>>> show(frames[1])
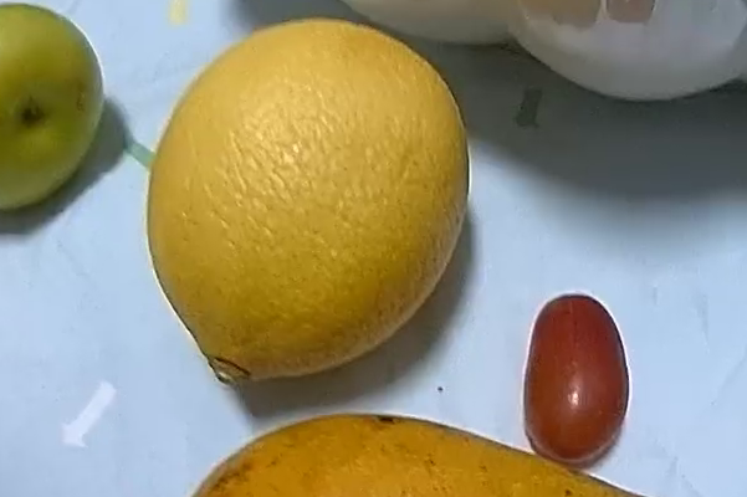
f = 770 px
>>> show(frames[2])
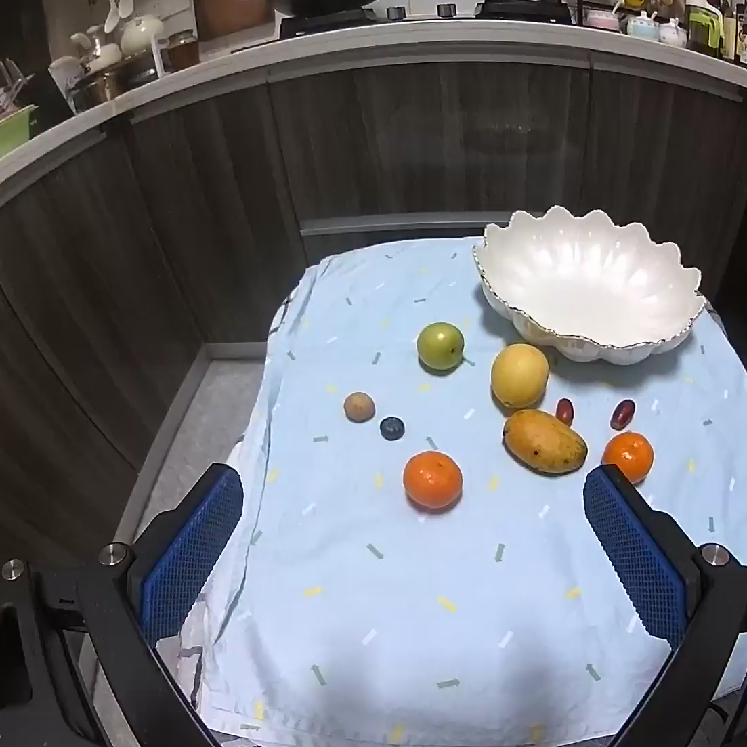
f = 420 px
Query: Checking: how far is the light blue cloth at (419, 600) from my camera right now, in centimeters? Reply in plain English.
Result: The picture puts the light blue cloth at (419, 600) at a depth of 26 cm.
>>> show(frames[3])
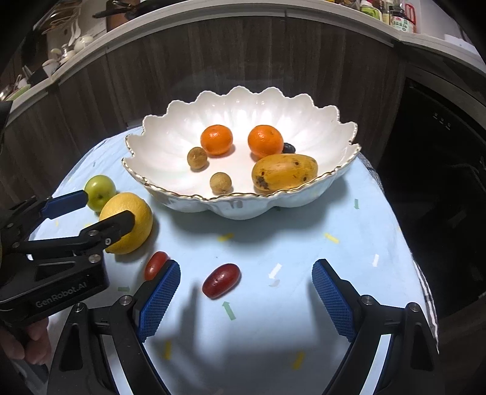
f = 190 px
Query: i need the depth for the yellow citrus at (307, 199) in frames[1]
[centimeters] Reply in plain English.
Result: The estimated depth of the yellow citrus at (307, 199) in frames[1] from the camera is 11 cm.
